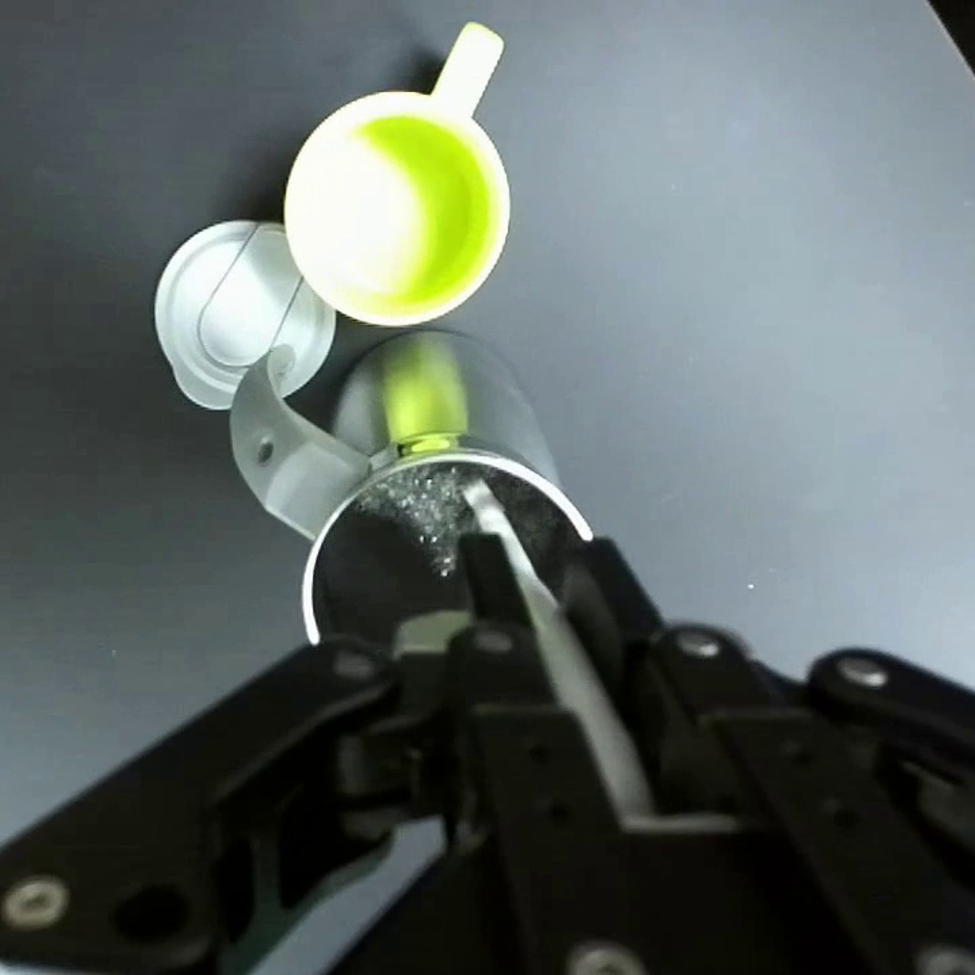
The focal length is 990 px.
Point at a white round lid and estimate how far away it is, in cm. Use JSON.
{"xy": [240, 306], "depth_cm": 47.4}
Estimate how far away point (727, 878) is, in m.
0.090
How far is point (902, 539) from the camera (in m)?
0.506
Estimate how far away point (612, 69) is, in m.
0.448
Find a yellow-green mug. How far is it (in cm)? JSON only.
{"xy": [396, 187], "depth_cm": 45.2}
